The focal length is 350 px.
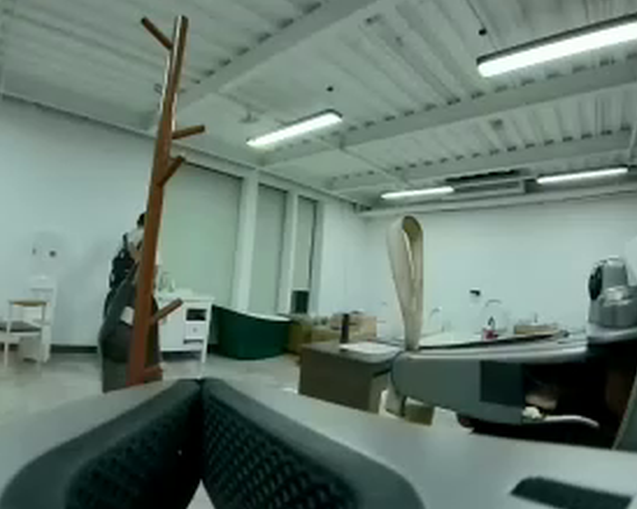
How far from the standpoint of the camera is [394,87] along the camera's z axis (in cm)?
470.5

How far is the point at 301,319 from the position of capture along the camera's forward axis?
25.422 feet

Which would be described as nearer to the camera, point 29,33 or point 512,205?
point 29,33

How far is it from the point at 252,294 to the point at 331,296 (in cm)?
202.0

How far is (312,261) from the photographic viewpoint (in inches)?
339.01

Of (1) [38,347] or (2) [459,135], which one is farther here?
(2) [459,135]

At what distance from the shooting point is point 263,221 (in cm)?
791.4

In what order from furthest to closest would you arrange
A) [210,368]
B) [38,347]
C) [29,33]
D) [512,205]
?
[512,205] → [210,368] → [38,347] → [29,33]

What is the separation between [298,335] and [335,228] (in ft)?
9.106

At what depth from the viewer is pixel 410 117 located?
555.3cm

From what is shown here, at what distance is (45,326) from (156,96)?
394.9 cm

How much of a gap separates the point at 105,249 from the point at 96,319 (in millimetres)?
1226

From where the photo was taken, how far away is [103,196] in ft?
16.506

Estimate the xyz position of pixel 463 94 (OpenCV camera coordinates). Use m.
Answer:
(2.195, -2.218, 4.888)

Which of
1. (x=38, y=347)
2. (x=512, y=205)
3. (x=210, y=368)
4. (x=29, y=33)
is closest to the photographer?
(x=29, y=33)

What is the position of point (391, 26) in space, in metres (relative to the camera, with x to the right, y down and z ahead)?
(0.903, -2.352, 3.395)

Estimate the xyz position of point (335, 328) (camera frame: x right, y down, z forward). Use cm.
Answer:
(39.8, 159.7, 777.7)

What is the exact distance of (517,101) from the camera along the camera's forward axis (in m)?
4.635

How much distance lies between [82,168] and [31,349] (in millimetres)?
3036

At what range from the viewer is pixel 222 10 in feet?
9.806

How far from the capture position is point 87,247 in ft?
15.946

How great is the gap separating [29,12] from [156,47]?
5.175ft
